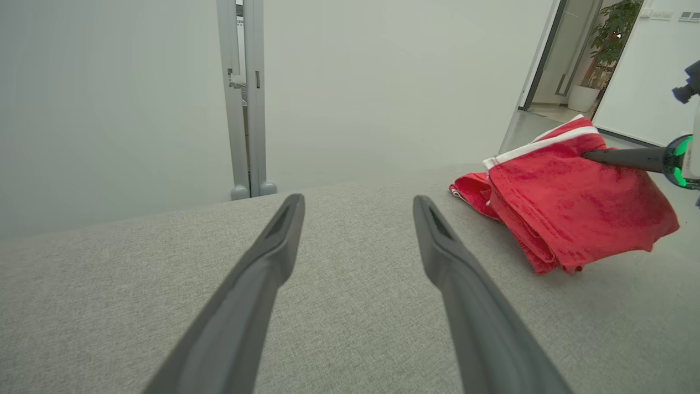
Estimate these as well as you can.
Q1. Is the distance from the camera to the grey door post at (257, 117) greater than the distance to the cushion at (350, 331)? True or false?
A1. True.

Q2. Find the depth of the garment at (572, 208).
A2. 0.284 m.

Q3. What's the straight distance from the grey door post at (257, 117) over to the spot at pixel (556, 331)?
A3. 0.615 m.

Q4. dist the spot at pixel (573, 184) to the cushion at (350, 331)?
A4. 0.287 m.

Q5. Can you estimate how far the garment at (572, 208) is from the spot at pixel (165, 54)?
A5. 0.659 m.

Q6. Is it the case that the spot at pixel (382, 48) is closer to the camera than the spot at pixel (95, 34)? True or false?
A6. False.

